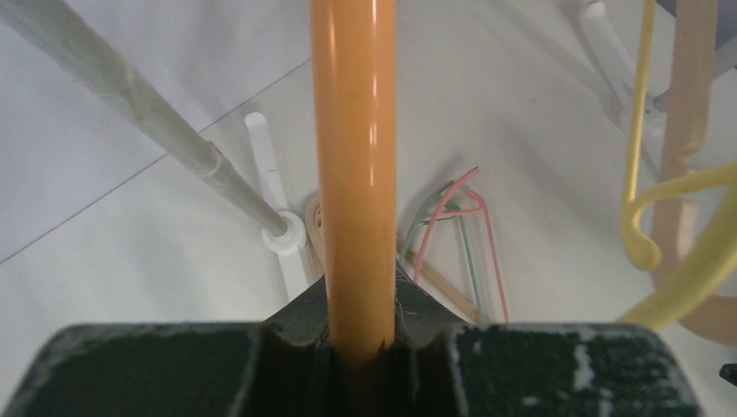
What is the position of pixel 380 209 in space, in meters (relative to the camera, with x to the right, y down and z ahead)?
(0.002, 0.000, 0.062)

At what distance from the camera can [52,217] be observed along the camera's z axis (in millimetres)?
519

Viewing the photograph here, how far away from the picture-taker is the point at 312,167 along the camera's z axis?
53.3 cm

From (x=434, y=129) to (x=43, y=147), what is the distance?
48.1 cm

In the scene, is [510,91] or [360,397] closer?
[360,397]

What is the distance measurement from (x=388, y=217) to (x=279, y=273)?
0.462 meters

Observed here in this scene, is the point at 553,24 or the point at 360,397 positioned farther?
the point at 553,24

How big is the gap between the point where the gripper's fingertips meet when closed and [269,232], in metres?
0.320

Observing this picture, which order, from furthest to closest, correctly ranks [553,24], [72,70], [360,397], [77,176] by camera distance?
1. [553,24]
2. [77,176]
3. [72,70]
4. [360,397]

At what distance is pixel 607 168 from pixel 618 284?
0.152m

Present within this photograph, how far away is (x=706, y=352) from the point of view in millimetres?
437

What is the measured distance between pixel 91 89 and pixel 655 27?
68.8 cm

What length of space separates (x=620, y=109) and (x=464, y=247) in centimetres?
29.3

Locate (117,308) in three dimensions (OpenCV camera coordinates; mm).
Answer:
(-347, 136, 509)

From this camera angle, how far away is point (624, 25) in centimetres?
54.2

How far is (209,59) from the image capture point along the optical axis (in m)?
0.465

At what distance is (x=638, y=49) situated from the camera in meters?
0.523

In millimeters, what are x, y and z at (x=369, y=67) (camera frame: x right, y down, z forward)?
(0, -21, 54)

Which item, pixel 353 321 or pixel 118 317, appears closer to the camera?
pixel 353 321

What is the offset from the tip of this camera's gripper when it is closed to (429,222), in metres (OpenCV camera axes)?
(0.080, -0.001, 0.344)

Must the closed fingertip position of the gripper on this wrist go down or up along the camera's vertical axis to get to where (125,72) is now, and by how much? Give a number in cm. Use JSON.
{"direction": "up", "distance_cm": 8.0}

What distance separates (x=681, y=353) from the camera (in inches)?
17.24

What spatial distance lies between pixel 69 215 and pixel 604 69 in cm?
80.0

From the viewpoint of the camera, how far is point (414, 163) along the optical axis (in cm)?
52.1

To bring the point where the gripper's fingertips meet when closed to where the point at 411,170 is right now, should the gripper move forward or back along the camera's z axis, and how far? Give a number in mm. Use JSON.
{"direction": "forward", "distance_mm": 370}

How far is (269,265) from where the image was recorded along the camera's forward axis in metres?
0.504

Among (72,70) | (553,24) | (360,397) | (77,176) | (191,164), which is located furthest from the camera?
(553,24)
